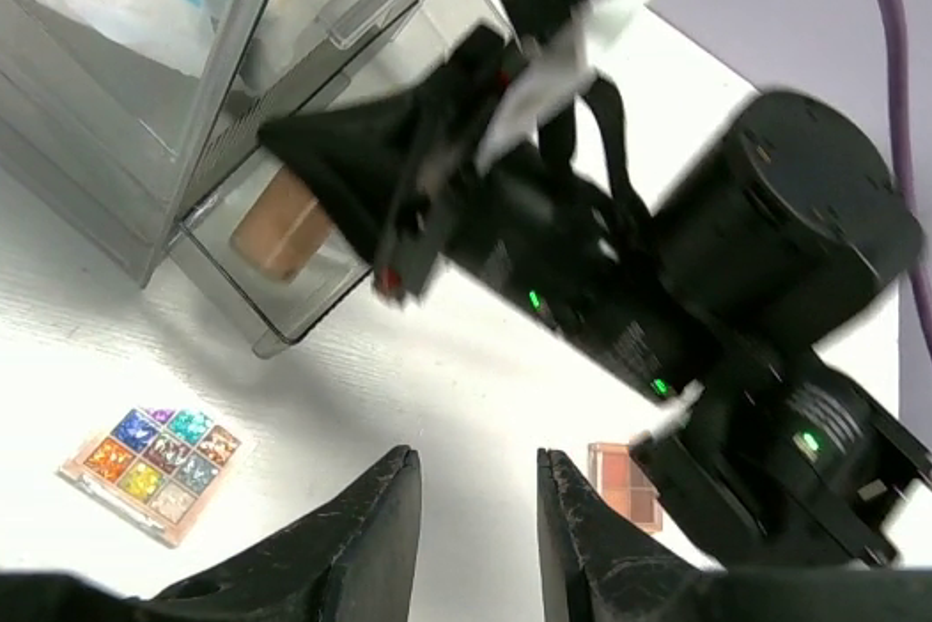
Planning a pinch grasp on the colourful glitter eyeshadow palette at (x=158, y=466): how wide is it? Use a full sentence. The span of the colourful glitter eyeshadow palette at (x=158, y=466) from edge to edge is 0.06 m.
What depth does the camera see the colourful glitter eyeshadow palette at (x=158, y=466) at? Use a full sentence. The colourful glitter eyeshadow palette at (x=158, y=466) has a depth from the camera of 0.37 m.
